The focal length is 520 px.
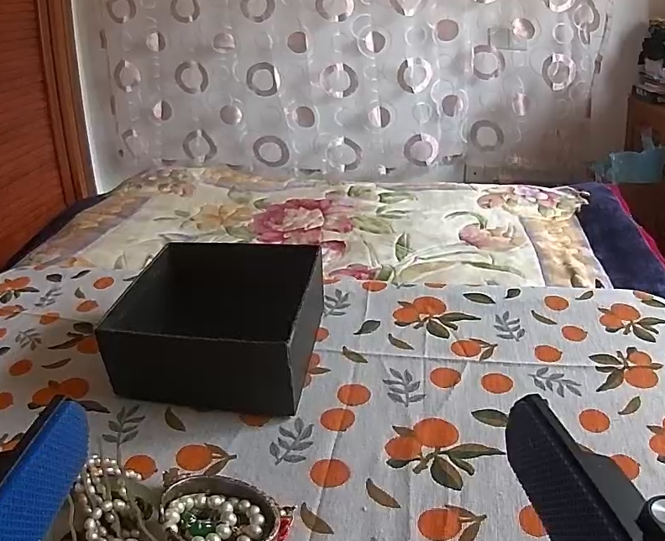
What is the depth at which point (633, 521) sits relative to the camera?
65mm

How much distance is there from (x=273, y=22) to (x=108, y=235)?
1.313 meters

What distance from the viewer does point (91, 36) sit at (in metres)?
2.046

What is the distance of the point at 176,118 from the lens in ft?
7.251

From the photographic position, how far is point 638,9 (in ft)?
5.721

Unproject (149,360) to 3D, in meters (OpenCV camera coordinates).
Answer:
(-0.112, 0.056, 0.302)

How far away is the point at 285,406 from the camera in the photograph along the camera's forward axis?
30.4 centimetres

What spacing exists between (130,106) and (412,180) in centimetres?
134.1

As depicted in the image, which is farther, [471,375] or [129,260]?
[129,260]

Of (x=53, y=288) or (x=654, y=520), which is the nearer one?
(x=654, y=520)

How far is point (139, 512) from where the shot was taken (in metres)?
0.227

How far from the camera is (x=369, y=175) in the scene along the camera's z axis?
2249 millimetres

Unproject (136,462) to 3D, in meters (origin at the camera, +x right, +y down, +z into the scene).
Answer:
(-0.114, 0.114, 0.275)

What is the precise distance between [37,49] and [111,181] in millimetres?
1267

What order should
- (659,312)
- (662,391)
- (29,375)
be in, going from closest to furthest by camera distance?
(662,391) → (29,375) → (659,312)

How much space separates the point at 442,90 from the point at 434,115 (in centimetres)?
11.5

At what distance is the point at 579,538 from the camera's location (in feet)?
0.241
